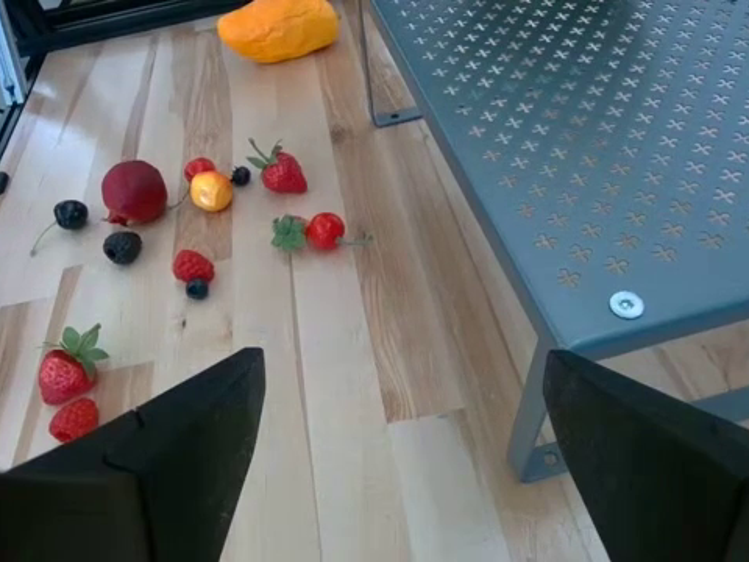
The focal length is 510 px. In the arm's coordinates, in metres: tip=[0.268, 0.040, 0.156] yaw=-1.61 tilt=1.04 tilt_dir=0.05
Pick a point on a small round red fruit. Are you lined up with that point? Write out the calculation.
Small round red fruit: at (323, 228)
Spot straight below the gripper: (434, 541)
Error right in the picture ≈ -0.057 m
Error up in the picture ≈ 0.191 m
Picture right, in the arm's axes = (cos(yaw), sin(yaw)) = (cos(-1.61), sin(-1.61)) = (-0.039, -0.999)
Picture up, in the arm's axes = (-sin(yaw), cos(yaw)) = (0.999, -0.039)
Move = error right · picture right + error up · picture up = -0.057 · (-0.039, -0.999) + 0.191 · (0.999, -0.039) = (0.193, 0.049) m
Target = tip + move = (0.268, 0.040) + (0.193, 0.049) = (0.461, 0.089) m
Length of the move = √(0.193² + 0.049²) = 0.199 m
Lined up (within 0.02 m)? 0.199 ≥ 0.02, so no
